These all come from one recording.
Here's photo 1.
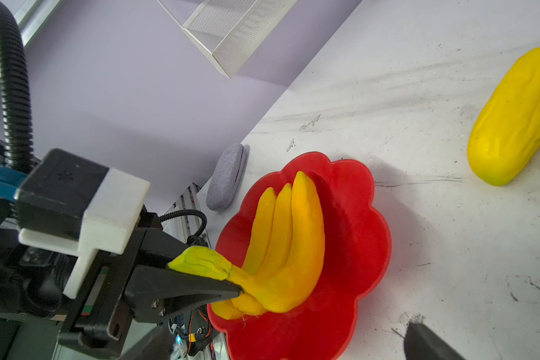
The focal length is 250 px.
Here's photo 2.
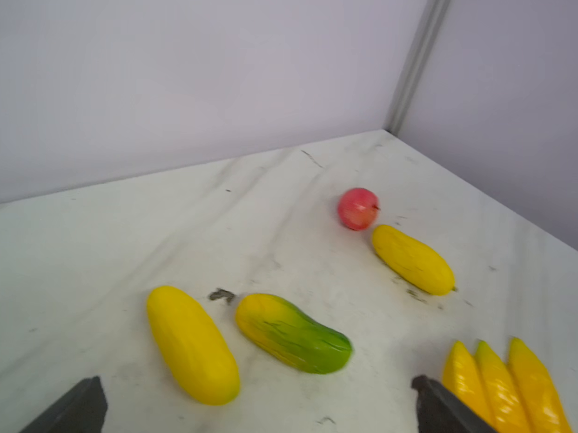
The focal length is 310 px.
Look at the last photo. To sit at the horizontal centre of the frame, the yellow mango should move right.
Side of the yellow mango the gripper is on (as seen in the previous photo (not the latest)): left
